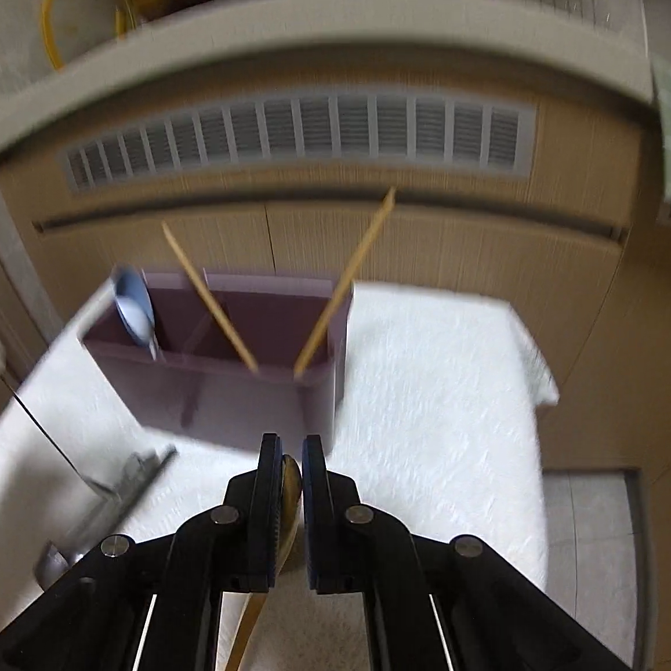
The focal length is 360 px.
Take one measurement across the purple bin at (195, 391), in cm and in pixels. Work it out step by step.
Real size ≈ 13.2 cm
Opposite edges: (205, 441), (221, 273)
Size in the image = √((221 − 205)² + (441 − 273)²) = 169 px
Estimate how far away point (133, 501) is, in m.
0.245
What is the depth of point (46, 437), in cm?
29.9
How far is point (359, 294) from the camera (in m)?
0.403
